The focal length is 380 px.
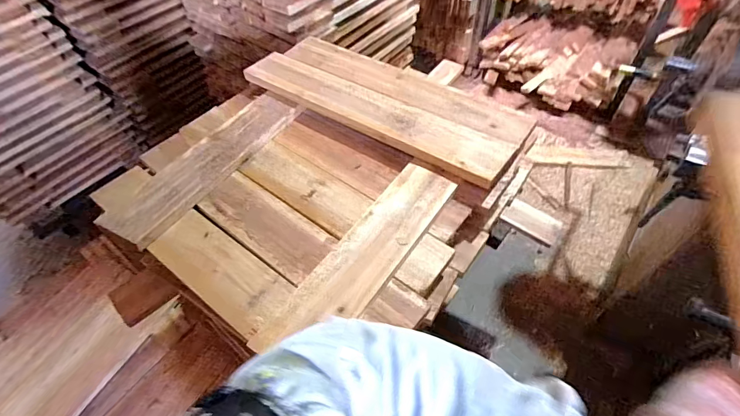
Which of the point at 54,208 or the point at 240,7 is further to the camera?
the point at 54,208

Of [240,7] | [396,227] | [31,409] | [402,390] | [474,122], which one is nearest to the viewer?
[402,390]

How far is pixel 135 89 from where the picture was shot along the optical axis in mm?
1346

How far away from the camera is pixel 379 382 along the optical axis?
25.9cm

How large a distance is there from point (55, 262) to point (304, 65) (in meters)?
1.71

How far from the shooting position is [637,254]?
122.0 cm

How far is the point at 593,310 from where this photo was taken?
1.31 meters

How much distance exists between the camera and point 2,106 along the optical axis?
1.12 metres

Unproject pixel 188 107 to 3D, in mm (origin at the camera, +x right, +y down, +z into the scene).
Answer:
(-776, -430, 1642)

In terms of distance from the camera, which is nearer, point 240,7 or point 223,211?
point 223,211

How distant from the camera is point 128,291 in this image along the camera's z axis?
0.70 metres

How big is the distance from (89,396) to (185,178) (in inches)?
33.48

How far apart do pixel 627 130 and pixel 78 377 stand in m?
2.31

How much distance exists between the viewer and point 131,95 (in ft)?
4.43

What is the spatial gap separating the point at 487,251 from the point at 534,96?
0.85 meters

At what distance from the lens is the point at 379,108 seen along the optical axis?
0.61 meters

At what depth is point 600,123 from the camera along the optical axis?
1853 mm

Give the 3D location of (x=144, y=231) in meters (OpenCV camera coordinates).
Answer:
(-0.305, 0.032, 0.519)

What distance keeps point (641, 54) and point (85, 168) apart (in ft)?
7.65

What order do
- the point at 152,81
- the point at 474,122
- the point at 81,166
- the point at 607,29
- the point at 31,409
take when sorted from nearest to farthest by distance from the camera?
the point at 474,122, the point at 31,409, the point at 152,81, the point at 81,166, the point at 607,29

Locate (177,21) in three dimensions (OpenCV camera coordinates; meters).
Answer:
(-0.685, -0.664, 1.365)

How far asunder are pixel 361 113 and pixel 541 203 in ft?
4.04
